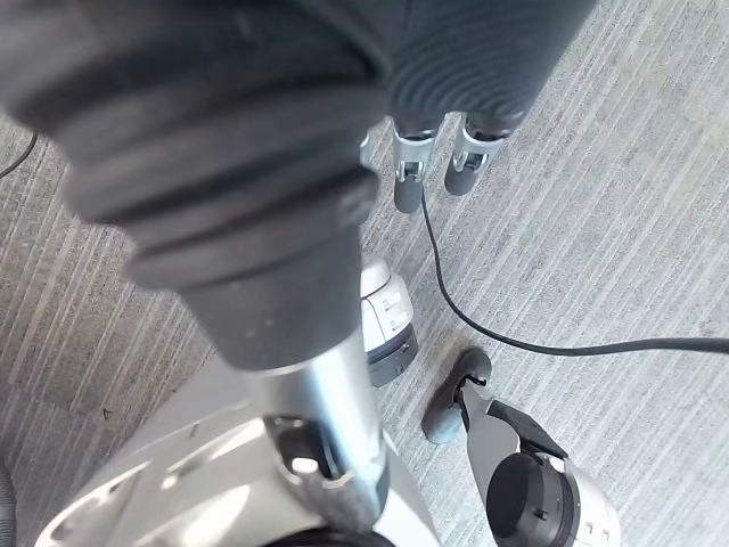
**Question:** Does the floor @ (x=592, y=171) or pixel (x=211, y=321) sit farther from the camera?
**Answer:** The floor @ (x=592, y=171).

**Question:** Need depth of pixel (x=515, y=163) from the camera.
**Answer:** Around 59.6 centimeters.

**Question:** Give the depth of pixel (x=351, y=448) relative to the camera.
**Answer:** Around 9.7 centimeters.

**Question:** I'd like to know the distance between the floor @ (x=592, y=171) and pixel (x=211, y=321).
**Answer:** Around 72.1 centimeters.

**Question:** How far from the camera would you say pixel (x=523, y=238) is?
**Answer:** Around 61.6 centimeters.

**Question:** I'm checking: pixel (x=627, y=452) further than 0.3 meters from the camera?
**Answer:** Yes.

